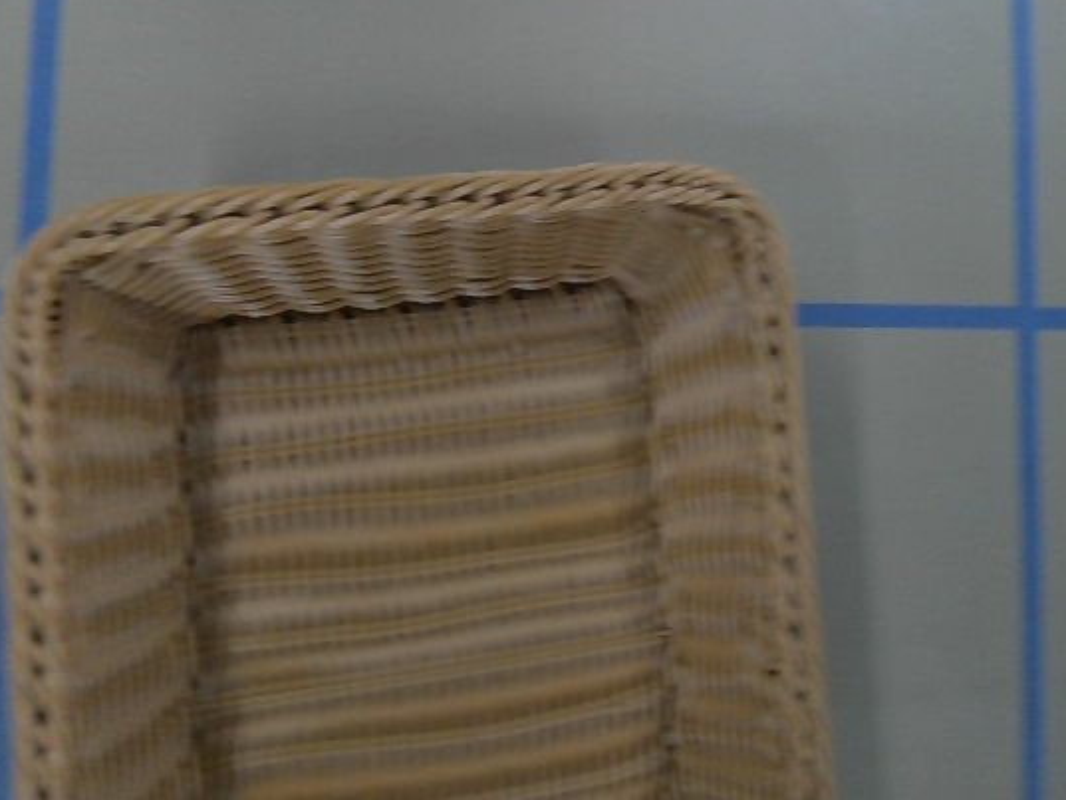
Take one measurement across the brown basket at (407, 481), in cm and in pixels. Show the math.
Real size ≈ 25.7 cm
Opposite edges: (9, 511), (805, 478)
Size in the image = √((805 - 9)² + (511 - 478)²) = 797 px
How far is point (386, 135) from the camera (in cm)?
37.6
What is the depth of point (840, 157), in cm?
42.4
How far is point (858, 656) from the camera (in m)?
0.412
